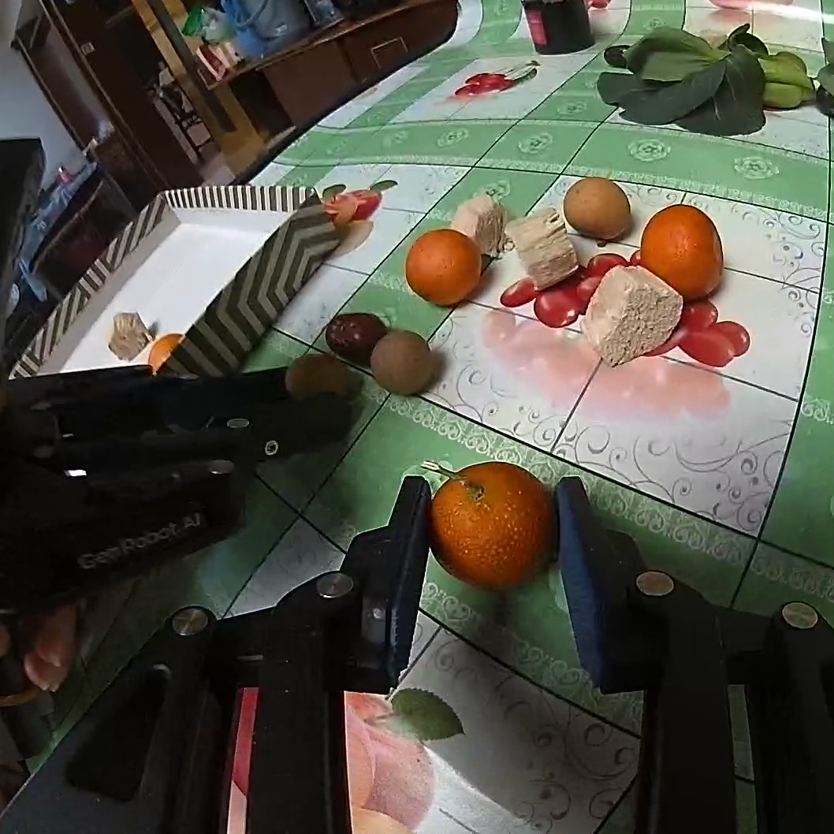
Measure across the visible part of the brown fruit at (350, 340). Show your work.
Real size ≈ 2.0 cm
Opposite edges: (341, 357), (365, 313)
Size in pixels = √((365 - 341)² + (357 - 313)²) = 50 px
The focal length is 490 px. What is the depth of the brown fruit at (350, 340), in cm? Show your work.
Depth = focal length × real size / size in pixels = 490 × 2.0 / 50 = 19.6 cm
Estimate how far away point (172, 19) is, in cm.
132.1
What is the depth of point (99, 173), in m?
2.592
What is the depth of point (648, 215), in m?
0.197
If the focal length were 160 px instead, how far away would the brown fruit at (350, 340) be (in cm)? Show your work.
Depth = focal length × real size / size in pixels = 160 × 2.0 / 50 = 6.4 cm
